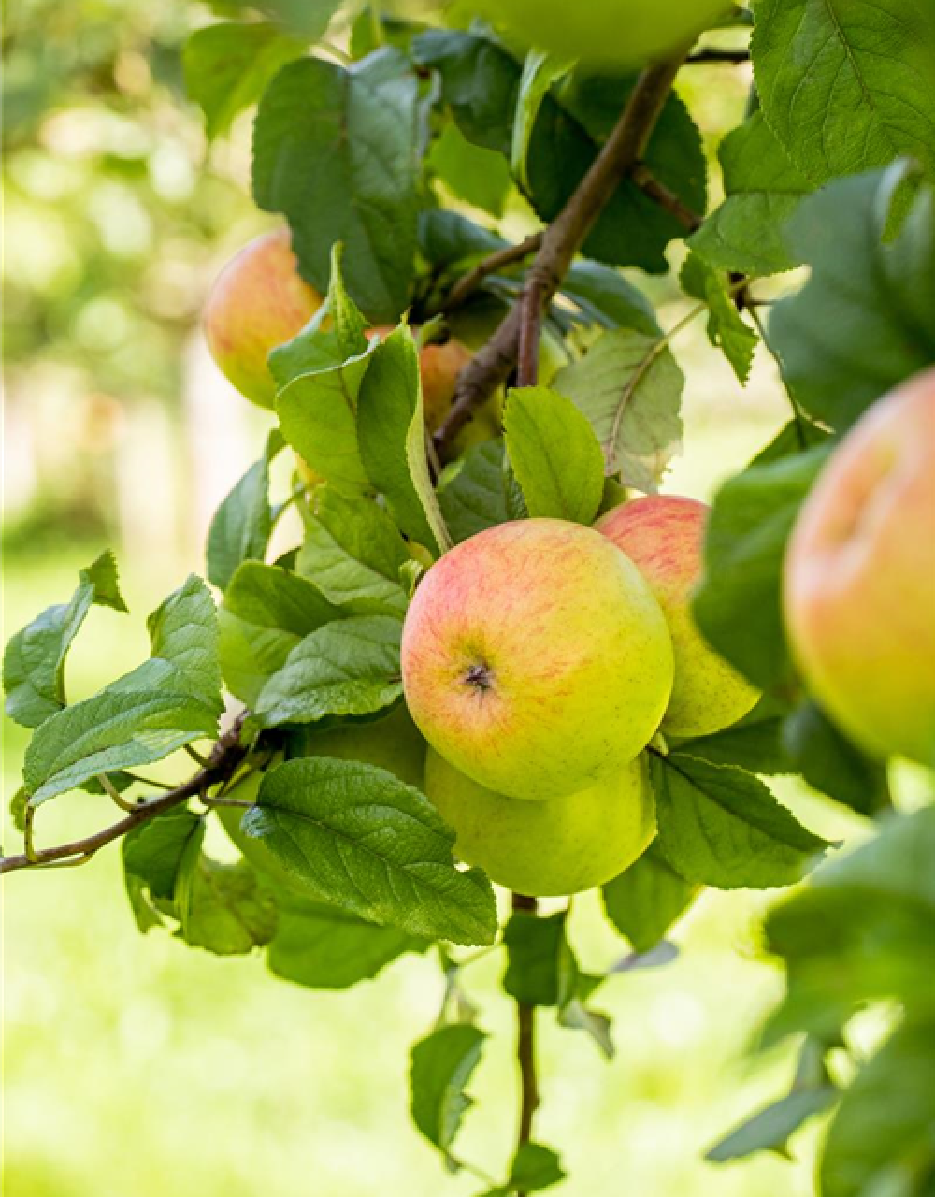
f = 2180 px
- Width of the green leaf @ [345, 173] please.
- 5.5 centimeters
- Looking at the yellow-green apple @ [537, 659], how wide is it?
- 6.7 centimeters
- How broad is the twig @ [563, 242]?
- 1.1 centimeters
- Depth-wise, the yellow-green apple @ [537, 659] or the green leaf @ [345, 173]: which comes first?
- the yellow-green apple
